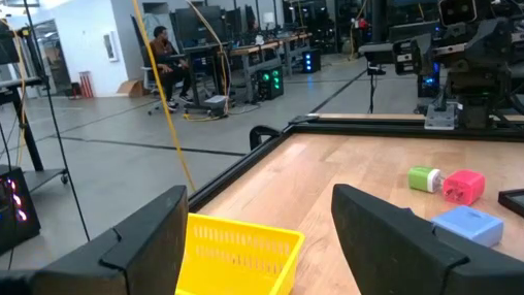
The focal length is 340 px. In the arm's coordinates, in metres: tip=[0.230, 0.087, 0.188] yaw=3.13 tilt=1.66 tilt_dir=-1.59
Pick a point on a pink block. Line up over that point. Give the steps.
Pink block: at (464, 184)
Going straight down, the gripper lands: below the image
Error right in the image ~ 0.274 m
Error up in the image ~ 0.293 m
Image right, in the arm's axes = (cos(yaw), sin(yaw)) = (cos(3.13), sin(3.13)) = (-1.000, 0.012)
Image up, in the arm's axes = (-sin(yaw), cos(yaw)) = (-0.012, -1.000)
Move = error right * image right + error up * image up = 0.274 * (-1.000, 0.012) + 0.293 * (-0.012, -1.000) = (-0.278, -0.290) m
New position = tip + move = (0.230, 0.087) + (-0.278, -0.290) = (-0.048, -0.203) m
Distance to move = sqrt((-0.278)**2 + (-0.290)**2) = 0.402 m
Lined up before the move (within 0.02 m)? 0.402 >= 0.02, so no
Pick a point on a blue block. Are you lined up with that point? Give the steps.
Blue block: at (464, 221)
Going straight down, the gripper lands: below the image
Error right in the image ~ 0.225 m
Error up in the image ~ 0.223 m
Image right, in the arm's axes = (cos(yaw), sin(yaw)) = (cos(3.13), sin(3.13)) = (-1.000, 0.012)
Image up, in the arm's axes = (-sin(yaw), cos(yaw)) = (-0.012, -1.000)
Move = error right * image right + error up * image up = 0.225 * (-1.000, 0.012) + 0.223 * (-0.012, -1.000) = (-0.228, -0.220) m
New position = tip + move = (0.230, 0.087) + (-0.228, -0.220) = (0.002, -0.133) m
Distance to move = sqrt((-0.228)**2 + (-0.220)**2) = 0.317 m
Lined up (within 0.02 m)? 0.317 >= 0.02, so no
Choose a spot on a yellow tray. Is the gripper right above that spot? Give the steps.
Yellow tray: at (237, 273)
Going straight down, the gripper lands: below the image
Error right in the image ~ -0.025 m
Error up in the image ~ 0.218 m
Image right, in the arm's axes = (cos(yaw), sin(yaw)) = (cos(3.13), sin(3.13)) = (-1.000, 0.012)
Image up, in the arm's axes = (-sin(yaw), cos(yaw)) = (-0.012, -1.000)
Move = error right * image right + error up * image up = -0.025 * (-1.000, 0.012) + 0.218 * (-0.012, -1.000) = (0.022, -0.218) m
New position = tip + move = (0.230, 0.087) + (0.022, -0.218) = (0.252, -0.131) m
Distance to move = sqrt(0.022**2 + (-0.218)**2) = 0.219 m
Lined up (within 0.02 m)? 0.219 >= 0.02, so no
